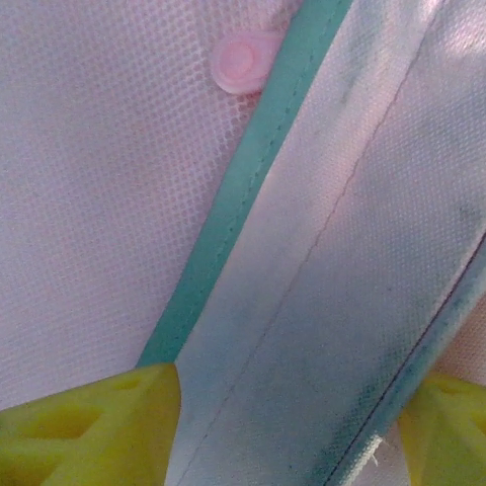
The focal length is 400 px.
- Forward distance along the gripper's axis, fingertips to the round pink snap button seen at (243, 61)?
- 1 in.
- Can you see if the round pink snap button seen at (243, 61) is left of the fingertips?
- Yes.
